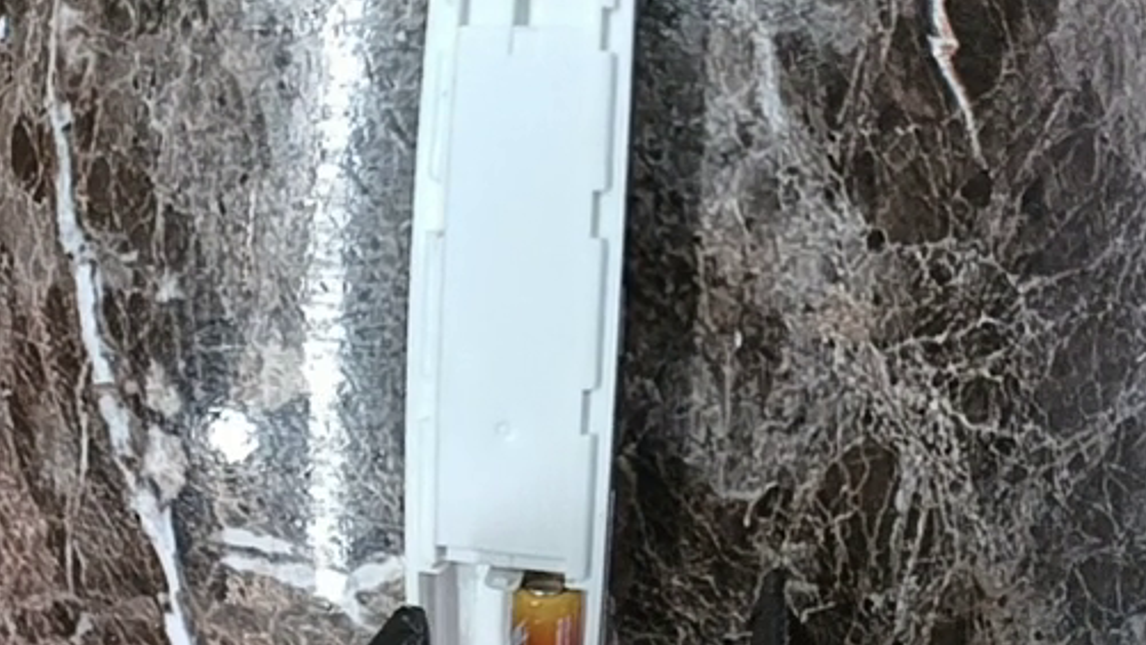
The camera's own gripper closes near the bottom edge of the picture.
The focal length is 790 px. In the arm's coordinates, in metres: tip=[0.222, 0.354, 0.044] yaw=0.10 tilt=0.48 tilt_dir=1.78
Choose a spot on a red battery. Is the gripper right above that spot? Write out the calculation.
Red battery: at (545, 609)
Spot straight below the gripper: (594, 609)
Error right in the image ≈ -0.007 m
Error up in the image ≈ 0.000 m
Image right, in the arm's axes = (cos(yaw), sin(yaw)) = (cos(0.10), sin(0.10)) = (0.995, 0.100)
Image up, in the arm's axes = (-sin(yaw), cos(yaw)) = (-0.100, 0.995)
Move = error right × image right + error up × image up = -0.007 × (0.995, 0.100) + 0.000 × (-0.100, 0.995) = (-0.007, -0.001) m
Target = tip + move = (0.222, 0.354) + (-0.007, -0.001) = (0.215, 0.353) m
Distance to move = √((-0.007)² + (-0.001)²) = 0.007 m
Lined up (within 0.02 m)? 0.007 < 0.02, so yes
